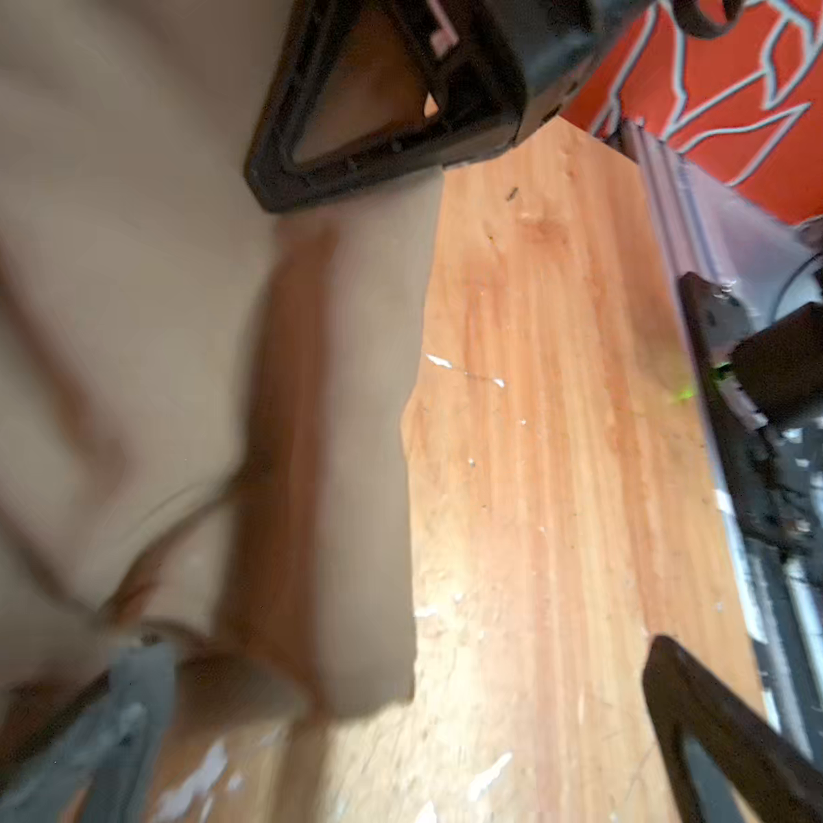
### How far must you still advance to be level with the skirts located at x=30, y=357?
3.8 cm.

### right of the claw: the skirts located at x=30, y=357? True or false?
false

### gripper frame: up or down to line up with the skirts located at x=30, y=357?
Up.

